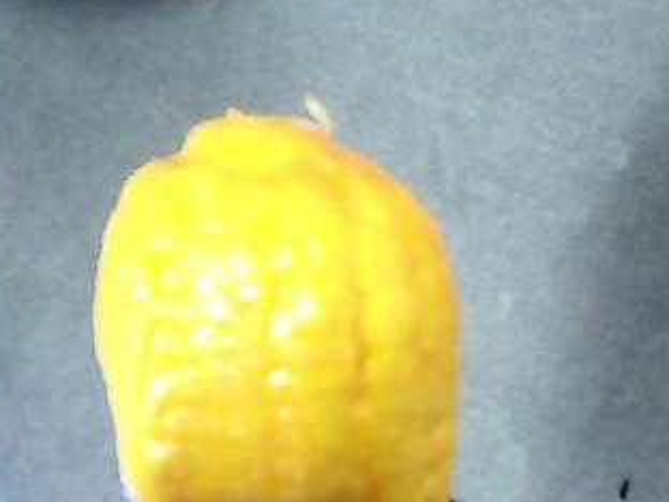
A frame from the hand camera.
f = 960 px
From this vantage point, how far off is pixel (58, 78)?
a. 64.9 cm b. 32.2 cm

b

From this vantage point, how far off is pixel (226, 43)?
a. 31.5 cm b. 17.6 cm c. 9.8 cm

a

From this vantage point, how far off is pixel (425, 97)?
a. 48.8 cm b. 30.3 cm c. 126.7 cm d. 78.6 cm

b

From this vantage point, how far off is pixel (215, 455)?
a. 9.8 cm b. 6.9 cm c. 4.8 cm

a

From this vantage point, how far off is pixel (667, 432)?
a. 27.6 cm b. 15.2 cm

a

